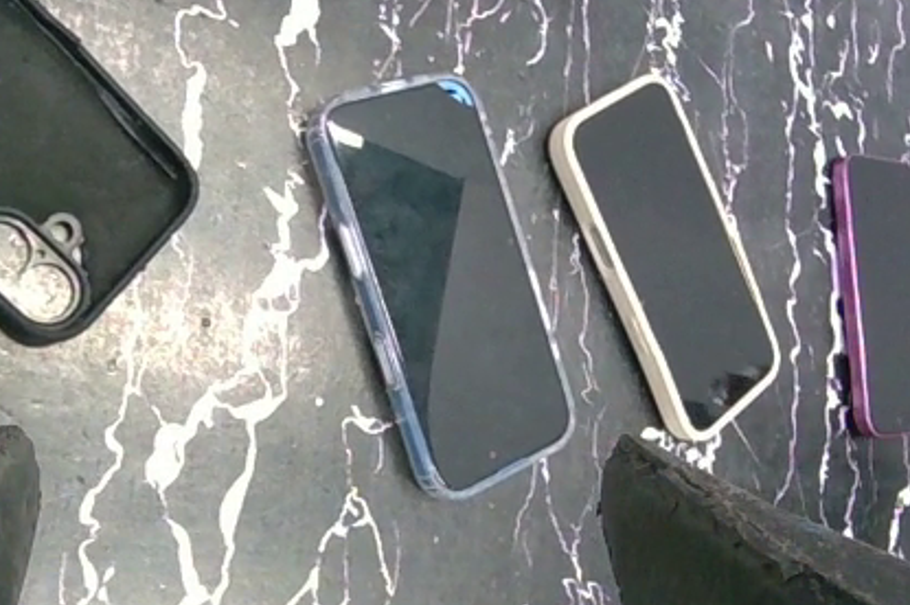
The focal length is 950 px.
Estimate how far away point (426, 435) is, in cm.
33.6
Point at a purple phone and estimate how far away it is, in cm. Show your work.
Position in the image: (893, 380)
Edges: (867, 158), (896, 435)
Span in pixels = √((896 − 867)² + (435 − 158)²) = 279 px
True span ≈ 14.7 cm
Distance = focal length × true span ÷ span in pixels = 950 × 14.7 ÷ 279 = 50.1 cm
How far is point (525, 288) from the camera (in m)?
0.364
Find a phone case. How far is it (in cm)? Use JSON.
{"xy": [16, 145], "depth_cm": 28.0}
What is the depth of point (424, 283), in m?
0.341
